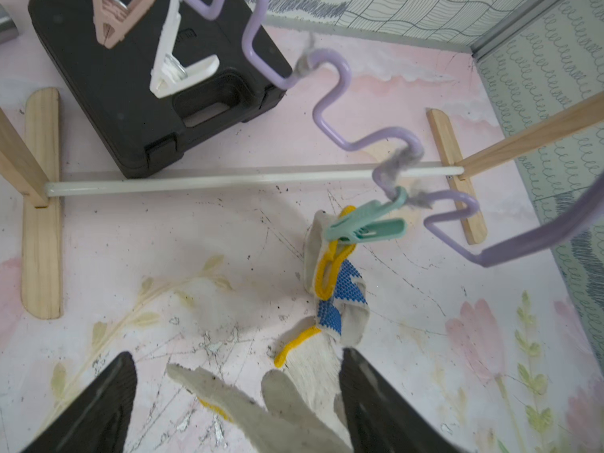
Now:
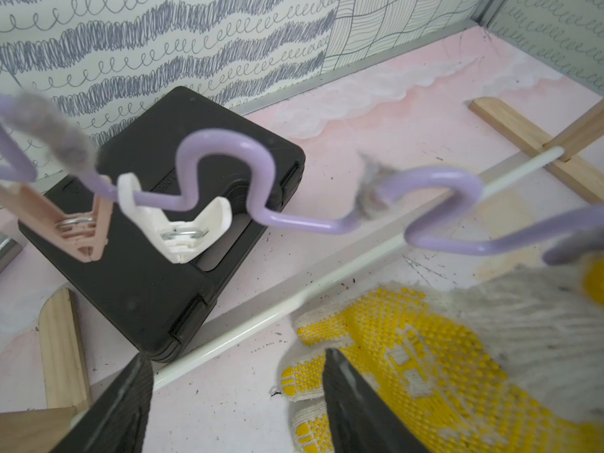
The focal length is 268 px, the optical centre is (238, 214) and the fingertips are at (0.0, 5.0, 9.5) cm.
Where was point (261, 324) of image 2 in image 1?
[209, 182]
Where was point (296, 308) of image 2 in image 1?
[239, 184]
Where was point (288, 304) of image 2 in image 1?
[234, 179]
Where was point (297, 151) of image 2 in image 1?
[287, 68]
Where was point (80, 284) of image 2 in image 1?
[75, 82]
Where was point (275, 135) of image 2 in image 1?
[276, 49]
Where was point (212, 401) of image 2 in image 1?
[156, 220]
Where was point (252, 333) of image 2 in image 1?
[201, 186]
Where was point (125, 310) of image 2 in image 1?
[114, 117]
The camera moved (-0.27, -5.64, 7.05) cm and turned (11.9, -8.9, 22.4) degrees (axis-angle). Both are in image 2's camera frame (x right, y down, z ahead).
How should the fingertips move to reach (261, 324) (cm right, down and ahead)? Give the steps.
In image 1: (209, 182)
Lens distortion: small, but non-square pixels can throw off triangulation
Depth by eye ~ 23.6 cm
Right of the camera ~ 2.0 cm
Down from the camera ~ 9.0 cm
Offset = (right, down, depth) - fingertips = (2.0, 9.0, 23.6) - (0.0, 5.0, 9.5) = (2.0, 4.0, 14.1) cm
Between the fingers? no
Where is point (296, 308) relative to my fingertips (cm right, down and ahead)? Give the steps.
In image 1: (239, 184)
Lens distortion: small, but non-square pixels can throw off triangulation
Depth by eye ~ 24.5 cm
Right of the camera ~ 5.4 cm
Down from the camera ~ 8.0 cm
Offset = (right, down, depth) - fingertips = (5.4, 8.0, 24.5) - (0.0, 5.0, 9.5) = (5.4, 3.0, 15.0) cm
Between the fingers? no
